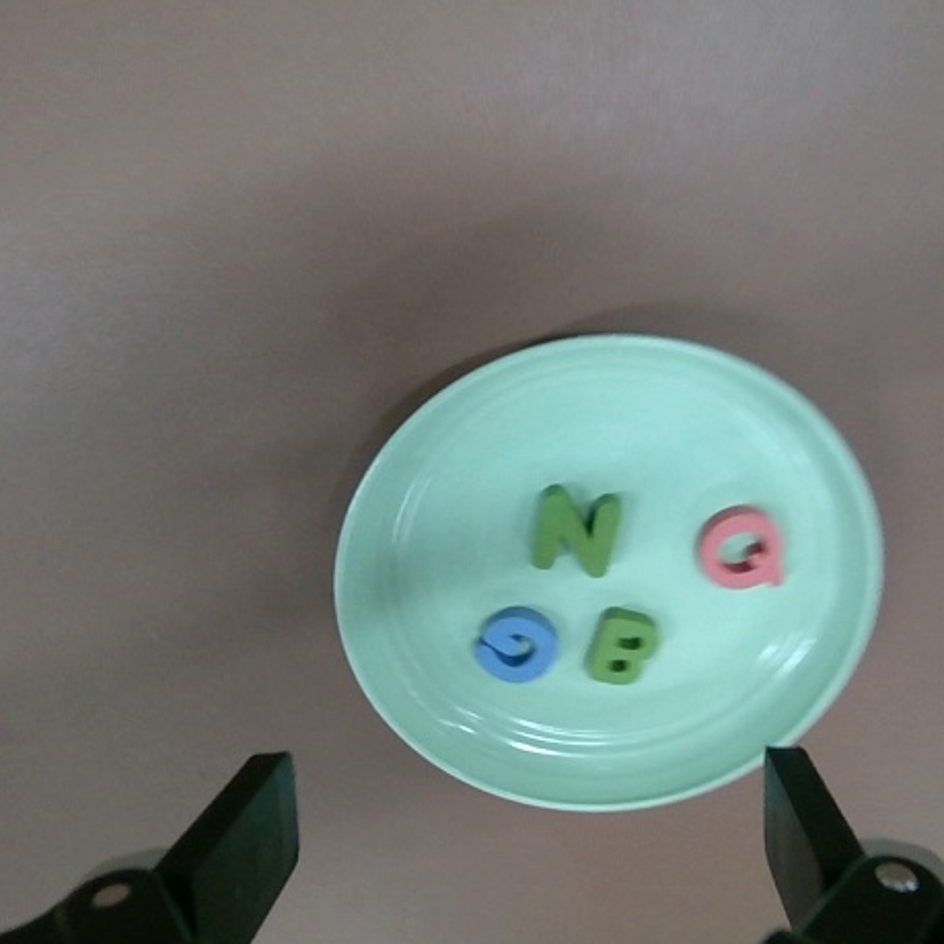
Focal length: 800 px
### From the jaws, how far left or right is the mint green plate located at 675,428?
Right by 0.046 metres

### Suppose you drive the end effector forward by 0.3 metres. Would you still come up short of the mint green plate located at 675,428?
Nope

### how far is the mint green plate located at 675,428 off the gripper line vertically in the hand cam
Up by 0.061 metres

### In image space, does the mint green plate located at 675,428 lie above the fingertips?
Yep

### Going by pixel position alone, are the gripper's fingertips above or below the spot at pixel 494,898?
Above

